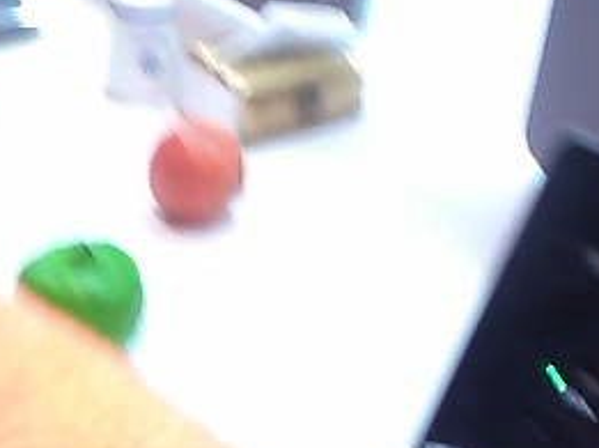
Query: Would a 0.15 metres slot accommodate the green apple at [88, 279] widthwise? Answer yes or no.
Result: Yes.
Query: Would you say the tissue box at [301, 88] or the green apple at [88, 279] is farther from the camera?
Result: The tissue box.
